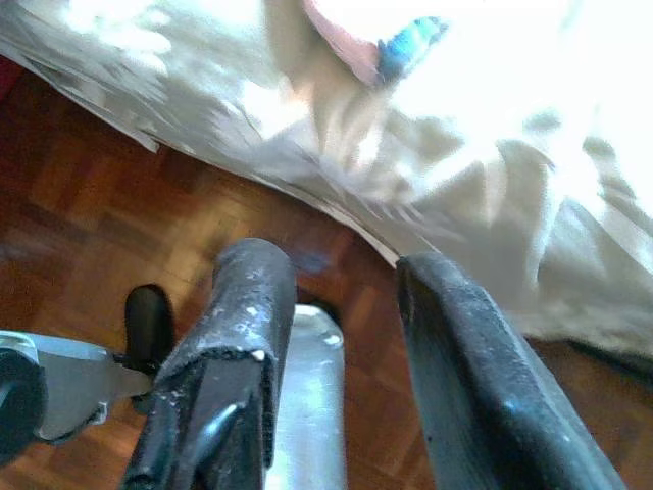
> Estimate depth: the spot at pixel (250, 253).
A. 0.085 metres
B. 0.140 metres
A
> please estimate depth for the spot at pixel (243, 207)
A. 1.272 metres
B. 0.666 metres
B
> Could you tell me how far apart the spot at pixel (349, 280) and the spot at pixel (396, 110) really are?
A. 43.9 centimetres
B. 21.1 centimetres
A
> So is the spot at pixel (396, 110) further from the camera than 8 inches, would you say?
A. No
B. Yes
B
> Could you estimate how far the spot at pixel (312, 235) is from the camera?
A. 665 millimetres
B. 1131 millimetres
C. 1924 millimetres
A
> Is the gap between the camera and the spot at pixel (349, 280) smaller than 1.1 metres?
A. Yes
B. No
A
